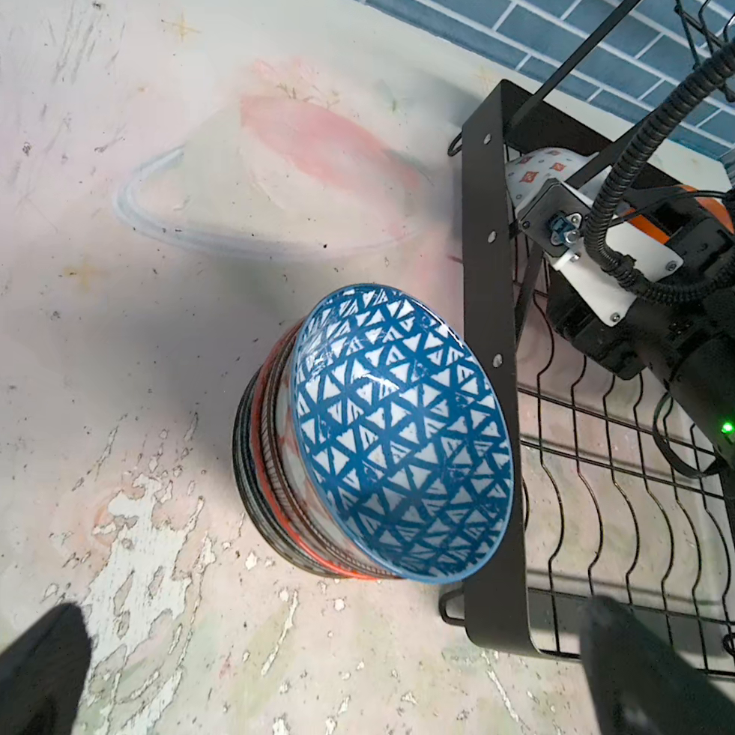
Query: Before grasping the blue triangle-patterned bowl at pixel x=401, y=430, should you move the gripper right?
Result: yes
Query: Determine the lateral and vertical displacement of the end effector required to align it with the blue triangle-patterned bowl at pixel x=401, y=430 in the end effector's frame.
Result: right by 3.9cm, then down by 7.1cm
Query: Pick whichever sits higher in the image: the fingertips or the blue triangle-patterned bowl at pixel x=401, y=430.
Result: the blue triangle-patterned bowl at pixel x=401, y=430
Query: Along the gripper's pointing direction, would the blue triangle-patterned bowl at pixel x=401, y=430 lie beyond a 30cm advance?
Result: no
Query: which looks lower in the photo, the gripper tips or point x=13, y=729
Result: point x=13, y=729
